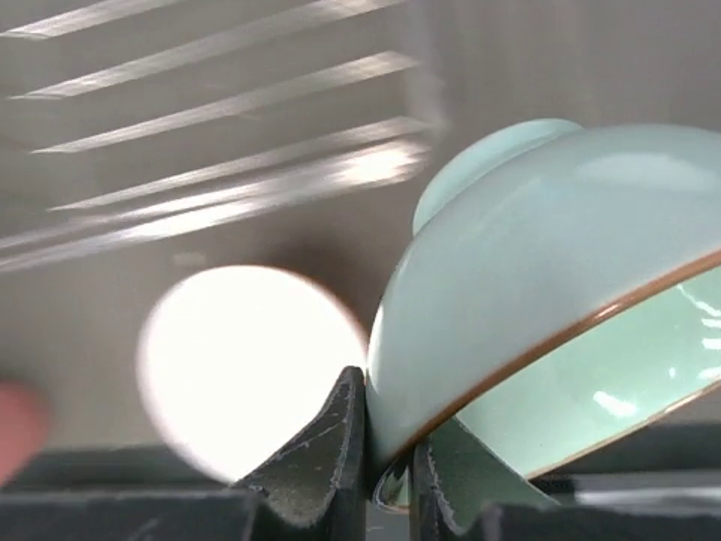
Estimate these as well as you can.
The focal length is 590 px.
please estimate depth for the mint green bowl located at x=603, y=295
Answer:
3.1 inches
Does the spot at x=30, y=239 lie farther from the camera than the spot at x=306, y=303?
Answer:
Yes
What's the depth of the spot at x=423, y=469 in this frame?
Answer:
3.3 inches
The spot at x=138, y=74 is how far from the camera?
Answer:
13.4 inches
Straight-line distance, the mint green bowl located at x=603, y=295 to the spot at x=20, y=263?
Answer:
15.5 inches
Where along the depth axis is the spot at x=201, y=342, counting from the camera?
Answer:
12.4 inches
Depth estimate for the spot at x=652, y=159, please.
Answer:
3.6 inches
